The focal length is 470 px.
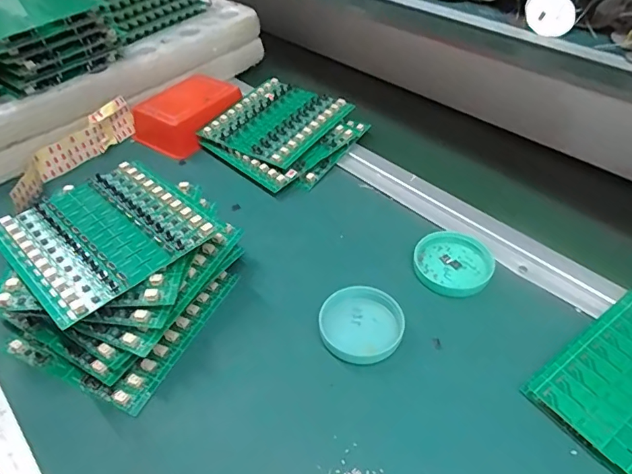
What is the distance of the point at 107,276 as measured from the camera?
327mm

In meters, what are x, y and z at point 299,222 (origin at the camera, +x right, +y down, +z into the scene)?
(-0.016, -0.015, 0.462)

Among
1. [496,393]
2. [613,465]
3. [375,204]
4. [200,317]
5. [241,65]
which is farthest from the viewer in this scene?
[241,65]

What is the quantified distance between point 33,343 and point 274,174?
26.6 cm

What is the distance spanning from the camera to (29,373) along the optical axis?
0.348 meters

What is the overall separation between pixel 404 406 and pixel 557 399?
0.100 meters

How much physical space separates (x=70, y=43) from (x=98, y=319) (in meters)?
0.368

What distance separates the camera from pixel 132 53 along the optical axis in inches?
23.35

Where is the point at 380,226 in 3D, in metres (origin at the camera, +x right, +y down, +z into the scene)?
(0.063, -0.011, 0.458)

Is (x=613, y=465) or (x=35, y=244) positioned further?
(x=35, y=244)

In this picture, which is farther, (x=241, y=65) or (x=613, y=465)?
(x=241, y=65)

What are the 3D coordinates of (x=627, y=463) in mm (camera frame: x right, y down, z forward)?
(187, 136, 281)

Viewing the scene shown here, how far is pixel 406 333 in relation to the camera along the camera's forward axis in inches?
14.31

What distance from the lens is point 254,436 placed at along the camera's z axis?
30.7cm

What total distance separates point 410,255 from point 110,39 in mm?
449

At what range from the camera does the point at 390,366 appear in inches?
13.59

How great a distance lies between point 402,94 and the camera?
708 millimetres

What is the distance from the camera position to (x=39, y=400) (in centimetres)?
33.1

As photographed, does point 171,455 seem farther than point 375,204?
No

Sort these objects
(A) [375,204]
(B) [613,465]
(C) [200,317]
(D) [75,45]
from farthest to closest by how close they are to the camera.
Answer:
(D) [75,45], (A) [375,204], (C) [200,317], (B) [613,465]

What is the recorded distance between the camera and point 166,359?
35.1cm

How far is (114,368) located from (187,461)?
88 millimetres

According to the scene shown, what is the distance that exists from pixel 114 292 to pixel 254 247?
0.476 feet
